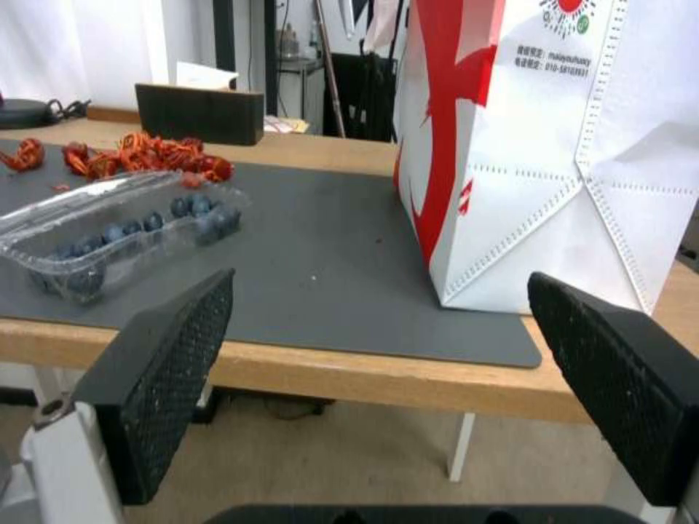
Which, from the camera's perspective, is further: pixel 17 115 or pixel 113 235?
pixel 17 115

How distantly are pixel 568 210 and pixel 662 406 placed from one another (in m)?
0.254

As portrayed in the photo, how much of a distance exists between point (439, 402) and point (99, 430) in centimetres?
22.5

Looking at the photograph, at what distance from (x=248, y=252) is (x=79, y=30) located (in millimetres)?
739

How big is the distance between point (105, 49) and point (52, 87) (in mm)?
187

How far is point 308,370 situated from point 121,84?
823mm

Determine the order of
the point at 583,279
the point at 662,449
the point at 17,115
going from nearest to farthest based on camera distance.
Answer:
the point at 662,449, the point at 583,279, the point at 17,115

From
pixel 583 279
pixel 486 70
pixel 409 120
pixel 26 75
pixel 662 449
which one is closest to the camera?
pixel 662 449

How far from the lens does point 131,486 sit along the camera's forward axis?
0.071 metres

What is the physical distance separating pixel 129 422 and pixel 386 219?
418 mm

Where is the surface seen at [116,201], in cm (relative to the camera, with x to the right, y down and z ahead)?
(-24.5, -5.1, 36.6)

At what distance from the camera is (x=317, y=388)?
0.258 meters

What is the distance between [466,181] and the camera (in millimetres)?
276

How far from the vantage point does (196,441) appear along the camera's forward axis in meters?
1.134

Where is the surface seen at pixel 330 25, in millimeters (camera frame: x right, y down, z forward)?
(-154, -1391, 2696)

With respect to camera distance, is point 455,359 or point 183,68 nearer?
point 455,359

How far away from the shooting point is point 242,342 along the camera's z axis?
265 mm

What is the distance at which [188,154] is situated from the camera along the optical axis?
52.8 cm

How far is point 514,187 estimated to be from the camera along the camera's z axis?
279mm

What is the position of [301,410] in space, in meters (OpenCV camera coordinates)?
(-0.175, 0.387, 1.258)

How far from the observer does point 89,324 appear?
0.264 m

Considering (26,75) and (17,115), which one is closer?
(17,115)

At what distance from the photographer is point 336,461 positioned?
112.3 cm
